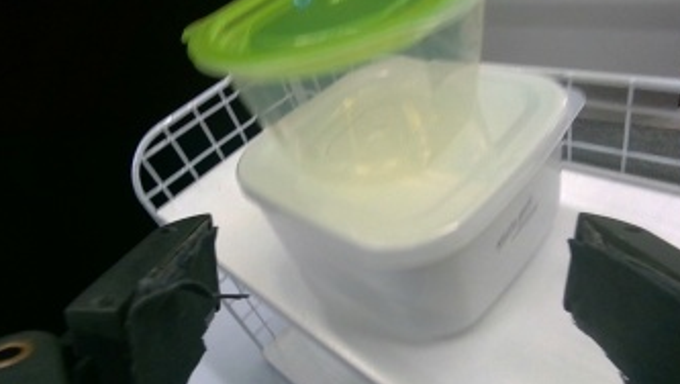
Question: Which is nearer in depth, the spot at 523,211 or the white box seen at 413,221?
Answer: the white box seen at 413,221

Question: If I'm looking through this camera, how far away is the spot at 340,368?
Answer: 391 mm

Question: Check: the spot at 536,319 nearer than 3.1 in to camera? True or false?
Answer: false

